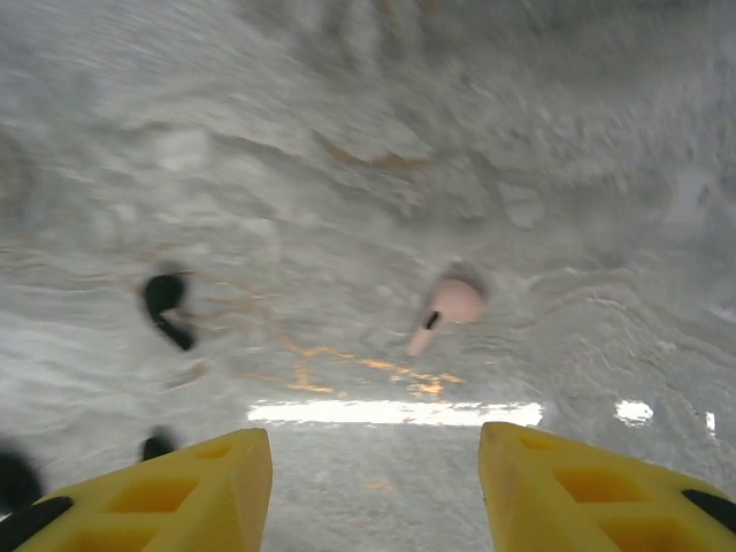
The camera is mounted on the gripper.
Q: Which side of the black earbud located at <167, 305>, right or left, should a spoon go if it must sit between the black earbud located at <167, 305> and the pink earbud located at <451, 308> in the picture?
A: right
Q: Suppose the image were accidentally flipped horizontally. Would the black earbud located at <167, 305> then show up to the left or right of the pink earbud located at <451, 308>?
A: right
